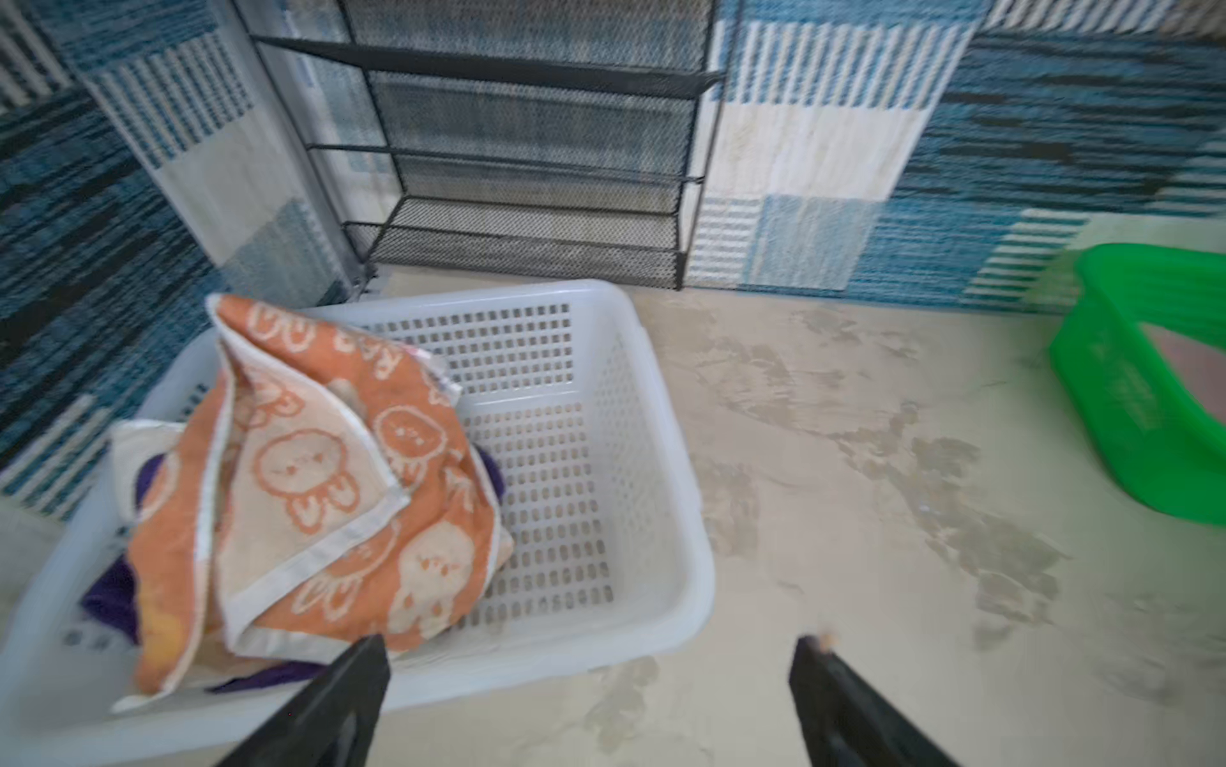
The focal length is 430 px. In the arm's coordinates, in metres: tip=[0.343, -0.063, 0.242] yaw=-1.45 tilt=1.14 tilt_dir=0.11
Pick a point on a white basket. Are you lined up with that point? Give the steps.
White basket: at (531, 671)
Where the gripper would land, going straight down: (581, 696)
Error right in the image ≈ -0.023 m
Error up in the image ≈ 0.004 m
Image right, in the arm's axes = (cos(yaw), sin(yaw)) = (cos(-1.45), sin(-1.45)) = (0.121, -0.993)
Image up, in the arm's axes = (-sin(yaw), cos(yaw)) = (0.993, 0.121)
Move = error right · image right + error up · image up = -0.023 · (0.121, -0.993) + 0.004 · (0.993, 0.121) = (0.001, 0.023) m
Target = tip + move = (0.343, -0.063) + (0.001, 0.023) = (0.344, -0.040) m
Length of the move = √(0.001² + 0.023²) = 0.023 m
Lined up (within 0.02 m)? 0.023 ≥ 0.02, so no
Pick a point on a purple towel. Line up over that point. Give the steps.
Purple towel: at (110, 590)
Where the gripper would land, going straight down: (581, 696)
Error right in the image ≈ -0.254 m
Error up in the image ≈ 0.042 m
Image right, in the arm's axes = (cos(yaw), sin(yaw)) = (cos(-1.45), sin(-1.45)) = (0.121, -0.993)
Image up, in the arm's axes = (-sin(yaw), cos(yaw)) = (0.993, 0.121)
Move = error right · image right + error up · image up = -0.254 · (0.121, -0.993) + 0.042 · (0.993, 0.121) = (0.011, 0.257) m
Target = tip + move = (0.343, -0.063) + (0.011, 0.257) = (0.354, 0.194) m
Length of the move = √(0.011² + 0.257²) = 0.257 m
Lined up already (within 0.02 m)? 0.257 ≥ 0.02, so no
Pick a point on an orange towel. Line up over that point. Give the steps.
Orange towel: at (318, 479)
Where the gripper would land, going straight down: (581, 696)
Error right in the image ≈ -0.155 m
Error up in the image ≈ 0.094 m
Image right, in the arm's axes = (cos(yaw), sin(yaw)) = (cos(-1.45), sin(-1.45)) = (0.121, -0.993)
Image up, in the arm's axes = (-sin(yaw), cos(yaw)) = (0.993, 0.121)
Move = error right · image right + error up · image up = -0.155 · (0.121, -0.993) + 0.094 · (0.993, 0.121) = (0.075, 0.165) m
Target = tip + move = (0.343, -0.063) + (0.075, 0.165) = (0.418, 0.102) m
Length of the move = √(0.075² + 0.165²) = 0.181 m
Lined up already (within 0.02 m)? 0.181 ≥ 0.02, so no
